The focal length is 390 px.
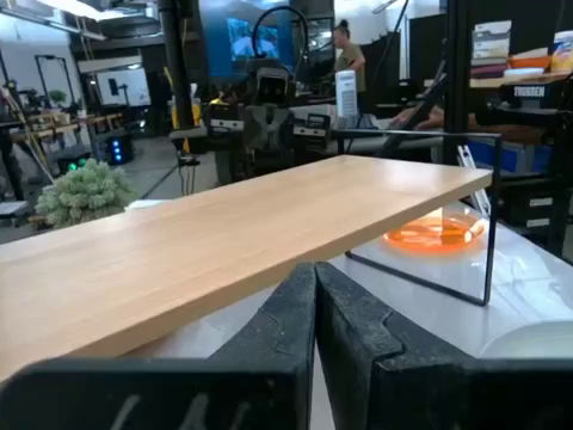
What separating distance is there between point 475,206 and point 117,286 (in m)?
0.658

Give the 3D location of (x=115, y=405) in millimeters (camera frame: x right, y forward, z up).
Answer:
(-15, 34, -17)

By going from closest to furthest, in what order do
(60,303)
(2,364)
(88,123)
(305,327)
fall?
(305,327)
(2,364)
(60,303)
(88,123)

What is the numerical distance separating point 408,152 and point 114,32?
14.997 feet

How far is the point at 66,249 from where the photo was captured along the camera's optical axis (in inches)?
10.88

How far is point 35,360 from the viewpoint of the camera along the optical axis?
0.521 feet

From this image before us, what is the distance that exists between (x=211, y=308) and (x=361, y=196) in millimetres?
180

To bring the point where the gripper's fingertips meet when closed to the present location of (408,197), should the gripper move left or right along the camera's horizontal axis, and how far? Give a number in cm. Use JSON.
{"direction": "right", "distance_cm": 9.3}

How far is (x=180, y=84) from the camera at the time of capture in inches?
44.94

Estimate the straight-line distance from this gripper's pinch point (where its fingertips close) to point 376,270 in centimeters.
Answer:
42.6

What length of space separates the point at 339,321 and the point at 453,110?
2.450 feet

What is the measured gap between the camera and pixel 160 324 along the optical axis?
18.3 cm

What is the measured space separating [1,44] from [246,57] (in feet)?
13.470

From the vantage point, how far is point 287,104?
58.1 cm

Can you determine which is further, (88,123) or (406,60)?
(88,123)

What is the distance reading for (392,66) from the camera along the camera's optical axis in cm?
415.3

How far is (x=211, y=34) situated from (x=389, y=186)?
88.1 cm

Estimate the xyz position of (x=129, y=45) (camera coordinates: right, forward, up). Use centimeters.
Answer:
(-184.7, 450.5, 198.5)

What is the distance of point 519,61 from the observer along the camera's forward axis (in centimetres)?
223.2

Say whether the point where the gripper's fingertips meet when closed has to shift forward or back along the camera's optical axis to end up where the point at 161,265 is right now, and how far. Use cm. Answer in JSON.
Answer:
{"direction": "forward", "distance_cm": 12.7}

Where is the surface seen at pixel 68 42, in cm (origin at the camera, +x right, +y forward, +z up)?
(-242.0, 423.0, 191.4)

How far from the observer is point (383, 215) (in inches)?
11.27

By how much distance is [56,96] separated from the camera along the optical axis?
4140 millimetres

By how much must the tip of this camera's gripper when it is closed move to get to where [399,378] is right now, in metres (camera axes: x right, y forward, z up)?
(0.007, -0.058, -0.002)

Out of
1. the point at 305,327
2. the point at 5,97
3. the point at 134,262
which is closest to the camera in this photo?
the point at 305,327

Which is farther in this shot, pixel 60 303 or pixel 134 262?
pixel 134 262

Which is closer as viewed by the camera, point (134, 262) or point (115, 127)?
point (134, 262)
